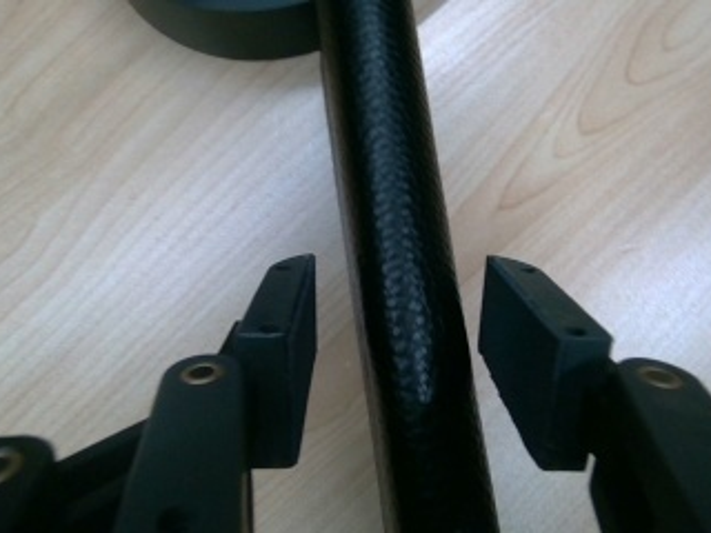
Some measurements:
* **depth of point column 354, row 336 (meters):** 0.182
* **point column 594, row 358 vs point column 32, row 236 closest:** point column 594, row 358
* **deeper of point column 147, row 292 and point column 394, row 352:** point column 147, row 292
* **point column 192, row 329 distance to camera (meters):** 0.185
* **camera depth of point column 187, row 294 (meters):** 0.188
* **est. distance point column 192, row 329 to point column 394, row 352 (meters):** 0.118
